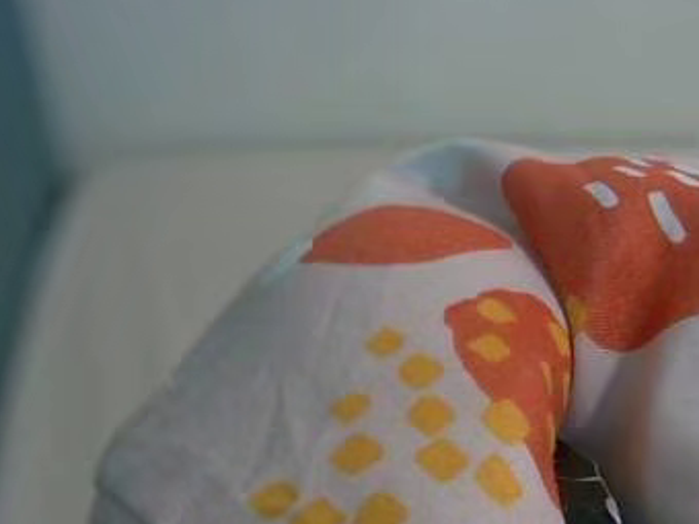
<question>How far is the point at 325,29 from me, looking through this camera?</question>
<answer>about 87.3 cm</answer>
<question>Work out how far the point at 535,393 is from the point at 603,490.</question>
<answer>about 1.3 cm</answer>
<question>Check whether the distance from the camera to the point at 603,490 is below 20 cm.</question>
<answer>yes</answer>
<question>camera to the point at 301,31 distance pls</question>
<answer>about 87.2 cm</answer>
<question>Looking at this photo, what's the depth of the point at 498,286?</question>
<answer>about 9.9 cm</answer>
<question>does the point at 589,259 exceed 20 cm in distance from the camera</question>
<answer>no</answer>
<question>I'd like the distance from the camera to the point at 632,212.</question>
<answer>about 10.5 cm</answer>
